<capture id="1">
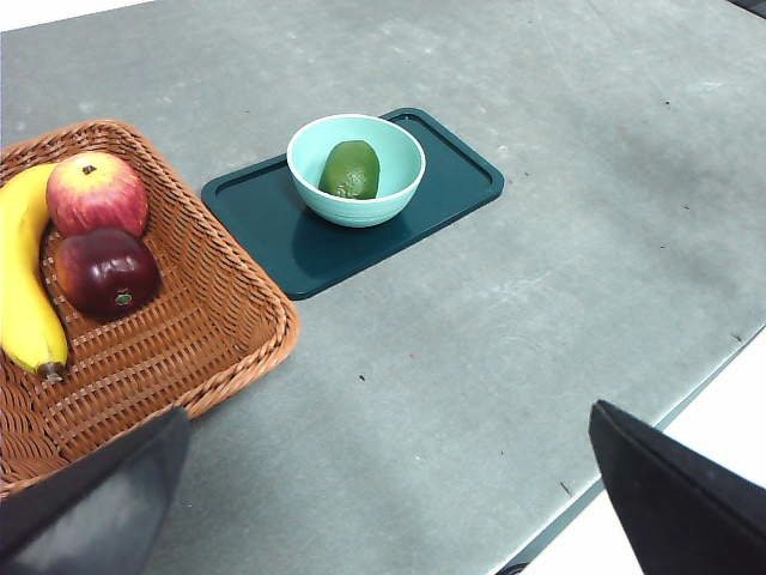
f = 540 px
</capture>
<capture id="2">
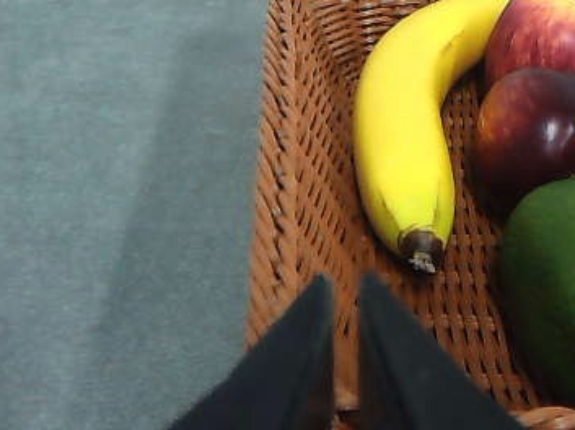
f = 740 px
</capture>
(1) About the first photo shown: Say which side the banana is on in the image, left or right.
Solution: Left
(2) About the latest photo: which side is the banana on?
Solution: Right
